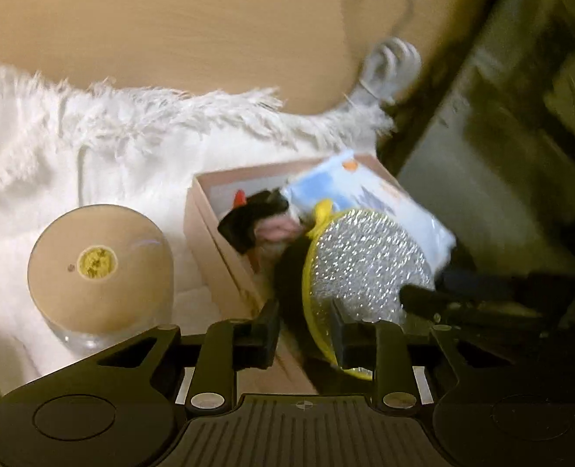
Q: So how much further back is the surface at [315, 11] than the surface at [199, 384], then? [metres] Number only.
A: 0.185
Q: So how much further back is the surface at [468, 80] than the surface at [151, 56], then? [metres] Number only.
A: 0.062
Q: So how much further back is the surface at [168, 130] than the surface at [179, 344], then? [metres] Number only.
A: 0.169
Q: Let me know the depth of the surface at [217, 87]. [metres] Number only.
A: 0.282
